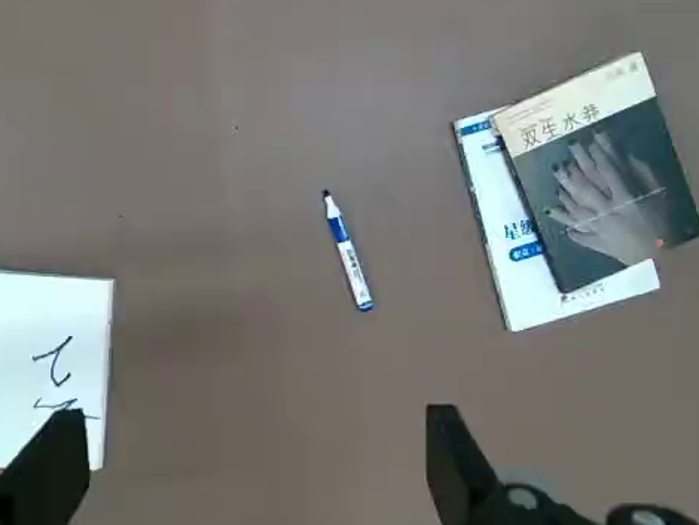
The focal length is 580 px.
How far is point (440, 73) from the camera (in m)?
0.617
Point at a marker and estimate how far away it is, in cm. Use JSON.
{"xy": [336, 220], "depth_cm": 61.5}
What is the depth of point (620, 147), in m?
0.599
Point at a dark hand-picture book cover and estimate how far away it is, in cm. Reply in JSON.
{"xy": [597, 167], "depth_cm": 60.1}
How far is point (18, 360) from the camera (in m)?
0.609
